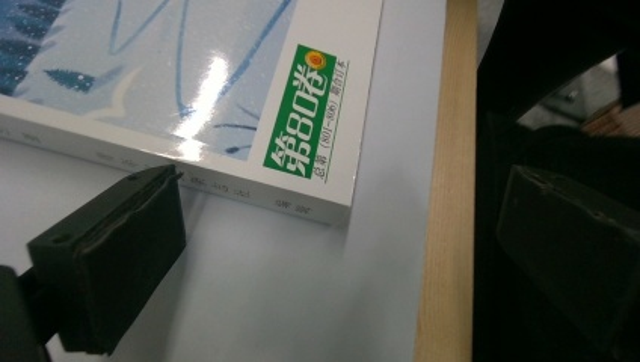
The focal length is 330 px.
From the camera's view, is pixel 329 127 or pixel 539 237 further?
pixel 329 127

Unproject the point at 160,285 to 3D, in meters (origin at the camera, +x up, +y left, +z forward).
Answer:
(-0.029, 0.043, 0.088)

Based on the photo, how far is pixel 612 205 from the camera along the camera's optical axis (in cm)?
6.7

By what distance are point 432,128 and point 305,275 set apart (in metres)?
0.079

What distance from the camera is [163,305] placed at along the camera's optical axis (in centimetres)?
8.6

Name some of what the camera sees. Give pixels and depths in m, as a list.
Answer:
- magazine (225, 74): 0.099 m

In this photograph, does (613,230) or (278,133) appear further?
(278,133)

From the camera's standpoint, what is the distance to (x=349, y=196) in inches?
3.72

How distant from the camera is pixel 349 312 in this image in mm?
98

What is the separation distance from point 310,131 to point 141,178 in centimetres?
4.8

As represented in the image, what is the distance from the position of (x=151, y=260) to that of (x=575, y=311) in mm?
89

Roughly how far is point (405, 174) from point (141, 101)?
0.294 ft

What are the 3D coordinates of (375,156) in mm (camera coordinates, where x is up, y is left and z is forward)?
(9, -21, 121)

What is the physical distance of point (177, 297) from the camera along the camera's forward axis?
3.46 inches

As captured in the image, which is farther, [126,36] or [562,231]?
[126,36]

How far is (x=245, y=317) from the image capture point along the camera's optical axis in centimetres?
9.0

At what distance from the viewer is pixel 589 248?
2.56 inches

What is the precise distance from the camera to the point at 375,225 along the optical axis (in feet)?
0.364
